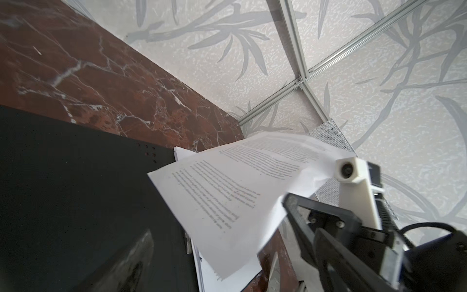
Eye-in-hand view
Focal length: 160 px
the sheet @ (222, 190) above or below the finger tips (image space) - above
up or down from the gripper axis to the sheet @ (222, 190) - down
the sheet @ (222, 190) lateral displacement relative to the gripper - left: 1.0 cm
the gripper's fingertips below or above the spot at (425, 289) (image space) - above
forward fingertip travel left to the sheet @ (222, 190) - 9.2 cm
